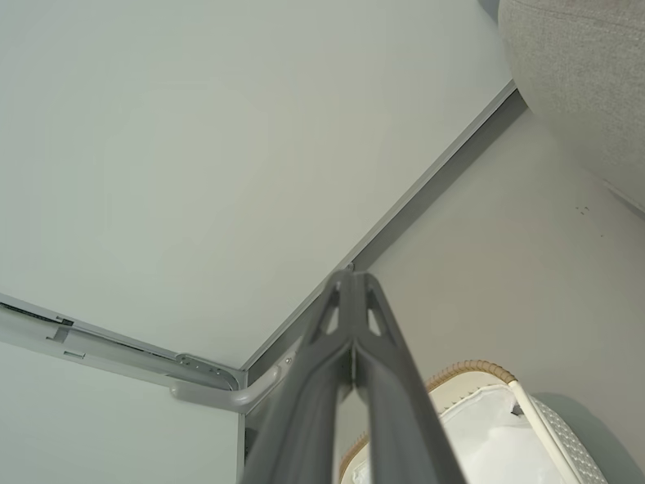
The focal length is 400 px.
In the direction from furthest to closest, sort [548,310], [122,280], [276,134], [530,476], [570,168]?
1. [122,280]
2. [276,134]
3. [570,168]
4. [548,310]
5. [530,476]

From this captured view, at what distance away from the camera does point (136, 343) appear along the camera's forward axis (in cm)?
99.2

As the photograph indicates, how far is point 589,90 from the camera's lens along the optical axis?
29.0 cm

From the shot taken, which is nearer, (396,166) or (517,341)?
(517,341)

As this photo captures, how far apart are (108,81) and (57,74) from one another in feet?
0.23

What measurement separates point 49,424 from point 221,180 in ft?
1.76

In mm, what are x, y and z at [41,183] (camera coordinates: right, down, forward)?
(-495, -103, 731)

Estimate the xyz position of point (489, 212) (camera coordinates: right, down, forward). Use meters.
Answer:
(0.304, -0.055, 0.723)

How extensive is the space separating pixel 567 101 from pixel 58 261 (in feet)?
2.97

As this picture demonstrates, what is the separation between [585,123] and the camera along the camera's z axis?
0.32m

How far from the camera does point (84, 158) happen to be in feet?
2.36

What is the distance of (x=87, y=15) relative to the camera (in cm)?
59.8

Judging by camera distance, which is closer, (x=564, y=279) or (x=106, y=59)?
(x=564, y=279)

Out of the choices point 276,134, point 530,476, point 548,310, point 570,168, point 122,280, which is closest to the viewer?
point 530,476

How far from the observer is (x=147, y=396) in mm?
860

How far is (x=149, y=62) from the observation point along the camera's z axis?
0.65 m

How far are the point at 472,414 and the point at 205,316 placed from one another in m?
0.68

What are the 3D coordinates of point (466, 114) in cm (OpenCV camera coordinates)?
(26.7, -23.6, 75.1)

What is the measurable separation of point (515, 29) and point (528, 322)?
0.38 metres

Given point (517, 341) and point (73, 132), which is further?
point (73, 132)

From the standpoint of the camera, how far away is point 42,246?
0.80 meters

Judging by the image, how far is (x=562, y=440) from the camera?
1.078ft

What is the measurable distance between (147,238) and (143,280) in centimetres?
11.5
